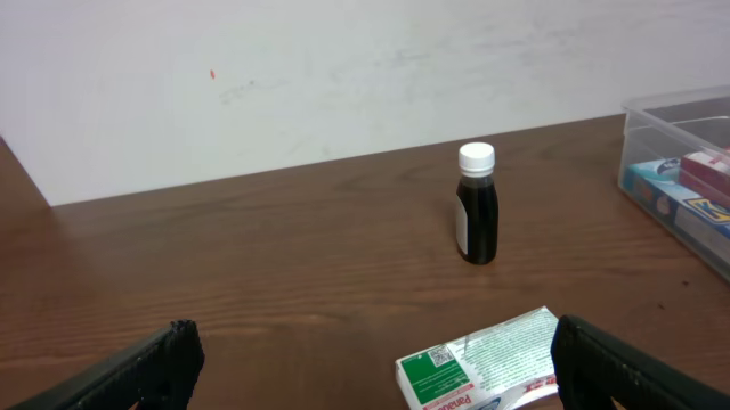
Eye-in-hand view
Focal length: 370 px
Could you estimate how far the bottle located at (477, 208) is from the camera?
Roughly 329 millimetres.

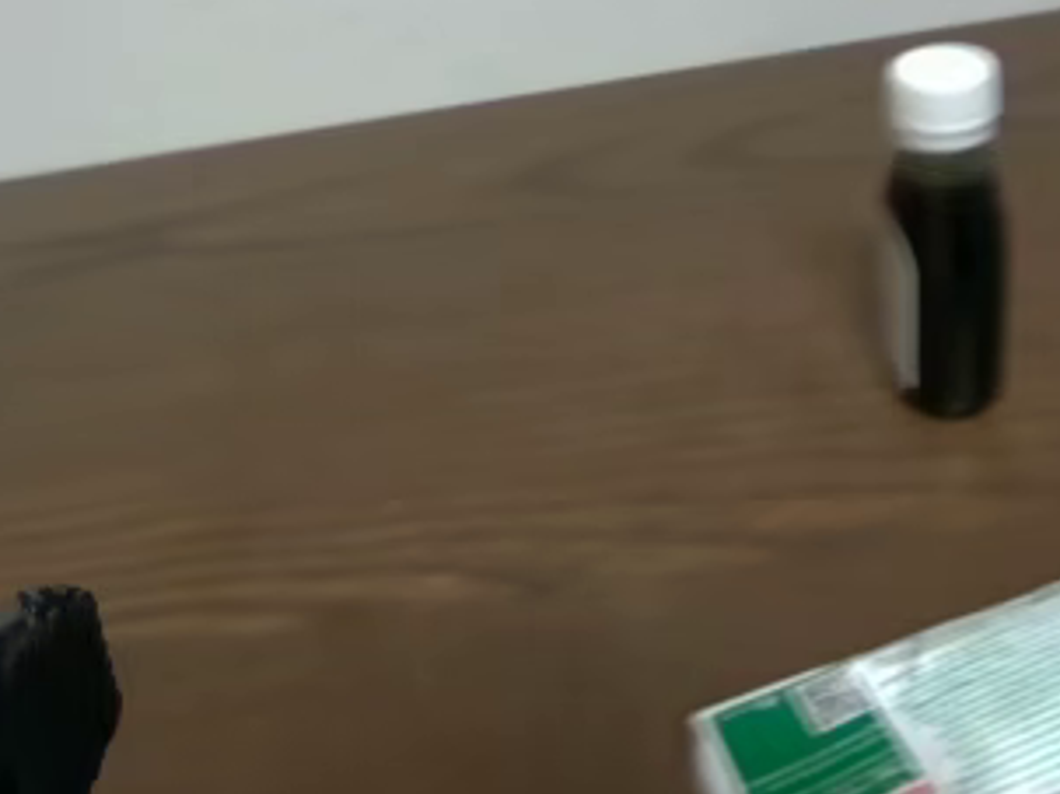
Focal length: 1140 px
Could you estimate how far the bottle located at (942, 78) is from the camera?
Roughly 312 millimetres.

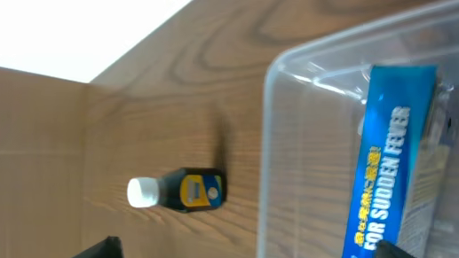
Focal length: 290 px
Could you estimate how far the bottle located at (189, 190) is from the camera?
Roughly 320 millimetres.

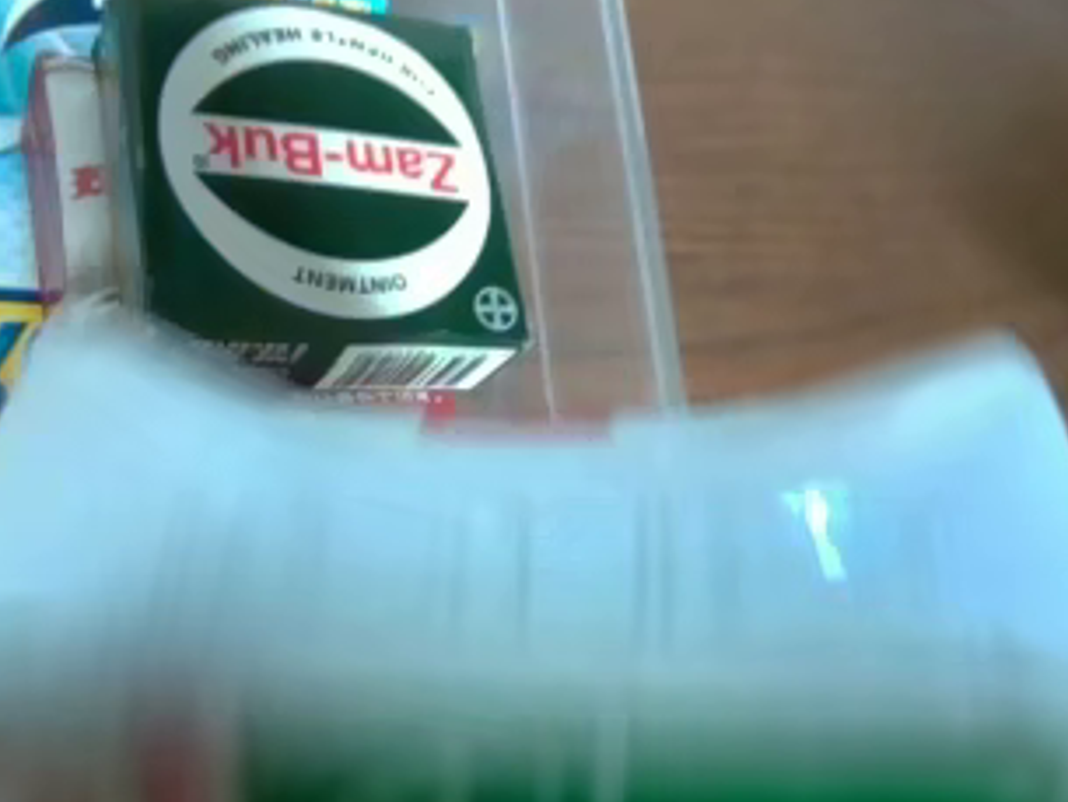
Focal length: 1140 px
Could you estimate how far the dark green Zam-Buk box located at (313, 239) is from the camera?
Roughly 175 millimetres.

